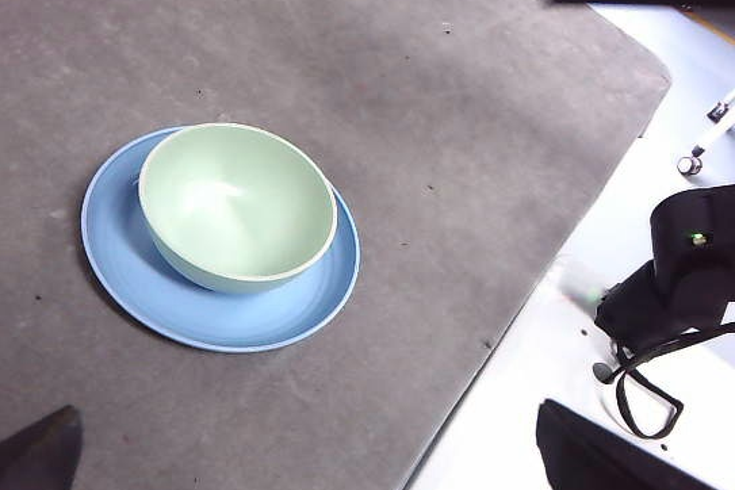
With the gripper as reference, the bowl at pixel (237, 205) sits to the left.
The plate at pixel (316, 305) has a depth from the camera of 18 inches.
Depth-wise, along the approach, the bowl at pixel (237, 205) lies in front of the fingers by 14 inches.
